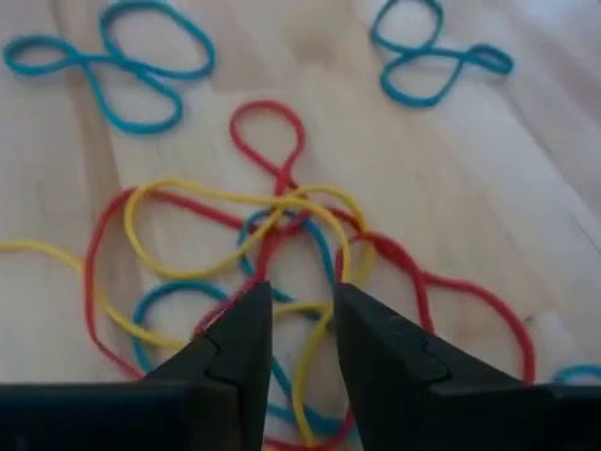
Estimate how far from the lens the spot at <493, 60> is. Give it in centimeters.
Approximately 21.7 centimeters

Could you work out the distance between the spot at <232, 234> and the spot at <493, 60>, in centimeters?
Approximately 17.2 centimeters

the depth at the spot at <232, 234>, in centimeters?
Approximately 13.3 centimeters

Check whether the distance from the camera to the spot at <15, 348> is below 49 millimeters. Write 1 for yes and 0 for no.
0

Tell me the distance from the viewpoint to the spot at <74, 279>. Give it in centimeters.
Approximately 11.4 centimeters

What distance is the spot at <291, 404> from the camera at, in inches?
Approximately 4.3 inches

